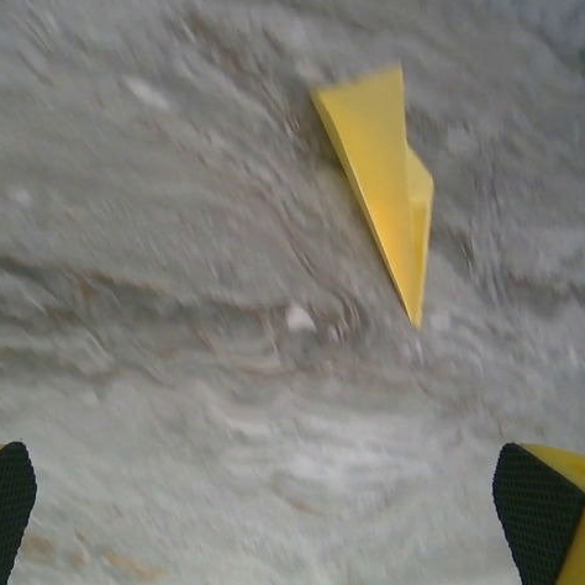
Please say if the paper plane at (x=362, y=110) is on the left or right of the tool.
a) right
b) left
a
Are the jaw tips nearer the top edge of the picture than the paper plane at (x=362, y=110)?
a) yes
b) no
b
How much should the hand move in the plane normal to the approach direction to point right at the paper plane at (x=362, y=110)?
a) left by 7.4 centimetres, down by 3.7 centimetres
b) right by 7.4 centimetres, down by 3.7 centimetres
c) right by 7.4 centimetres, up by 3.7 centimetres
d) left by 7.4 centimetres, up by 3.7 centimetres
c
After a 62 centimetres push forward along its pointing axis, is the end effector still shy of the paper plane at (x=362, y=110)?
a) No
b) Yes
a
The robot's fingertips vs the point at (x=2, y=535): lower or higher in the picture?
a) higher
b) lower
a
